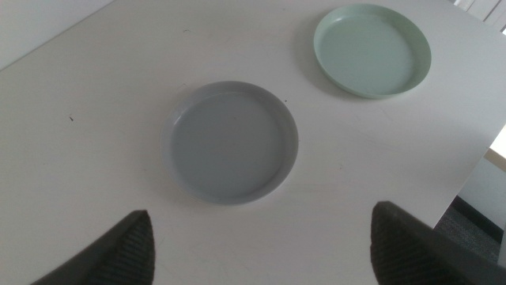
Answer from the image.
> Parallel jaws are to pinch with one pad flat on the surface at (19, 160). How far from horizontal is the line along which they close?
about 90 degrees
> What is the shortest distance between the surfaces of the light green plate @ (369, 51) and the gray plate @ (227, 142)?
about 3.8 inches
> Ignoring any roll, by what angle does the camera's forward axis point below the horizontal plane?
about 60 degrees
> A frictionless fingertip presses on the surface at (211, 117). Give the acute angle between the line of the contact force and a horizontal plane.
about 89 degrees
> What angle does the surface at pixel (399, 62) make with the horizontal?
about 1 degree
